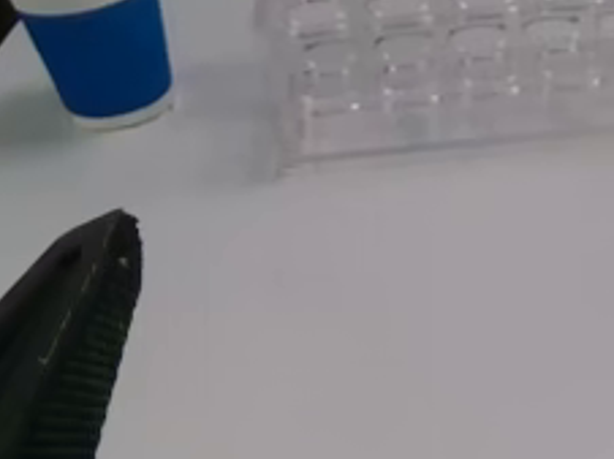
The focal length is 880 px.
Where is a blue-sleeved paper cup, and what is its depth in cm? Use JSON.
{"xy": [85, 4], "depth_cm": 41.5}
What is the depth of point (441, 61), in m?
0.394
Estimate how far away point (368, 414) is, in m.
0.300
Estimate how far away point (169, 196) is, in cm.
41.3
